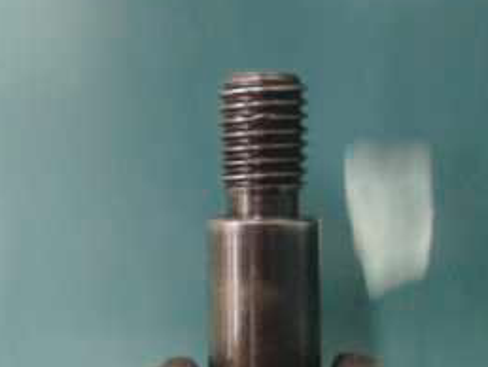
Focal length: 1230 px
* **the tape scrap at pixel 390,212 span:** 2.1 centimeters
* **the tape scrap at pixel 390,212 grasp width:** 1.2 centimeters
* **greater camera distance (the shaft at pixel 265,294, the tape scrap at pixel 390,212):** the tape scrap
